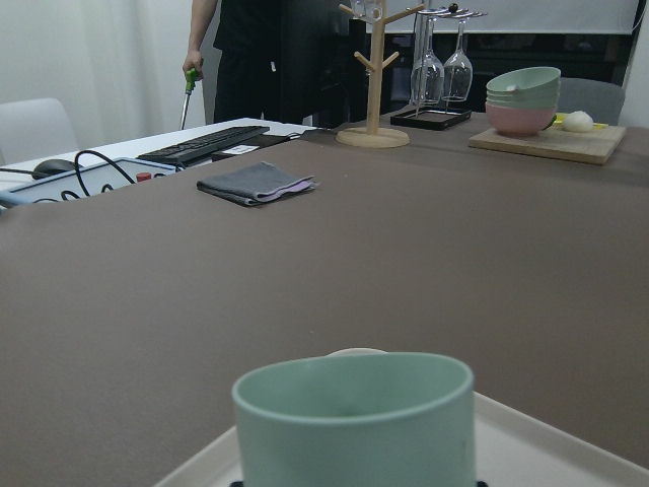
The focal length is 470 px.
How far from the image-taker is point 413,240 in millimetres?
498

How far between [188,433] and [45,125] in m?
1.20

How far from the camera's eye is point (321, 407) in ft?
0.56

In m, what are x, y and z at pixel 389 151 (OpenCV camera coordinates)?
(0.118, -0.172, 0.860)

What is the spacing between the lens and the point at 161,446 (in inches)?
9.02

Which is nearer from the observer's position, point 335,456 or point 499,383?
point 335,456

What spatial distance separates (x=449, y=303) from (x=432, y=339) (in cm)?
5.8

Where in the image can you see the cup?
[355,417]

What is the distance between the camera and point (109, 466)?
216 mm

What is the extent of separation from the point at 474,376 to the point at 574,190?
0.56 meters

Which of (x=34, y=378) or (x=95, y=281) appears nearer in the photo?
(x=34, y=378)

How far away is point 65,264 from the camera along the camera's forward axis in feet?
1.26

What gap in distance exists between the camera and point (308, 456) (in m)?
0.12

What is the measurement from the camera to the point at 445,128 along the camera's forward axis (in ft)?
3.71

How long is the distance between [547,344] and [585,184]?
543mm

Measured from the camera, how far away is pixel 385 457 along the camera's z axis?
12.3cm

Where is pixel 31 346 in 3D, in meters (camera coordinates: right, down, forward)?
(-0.181, 0.062, 0.290)
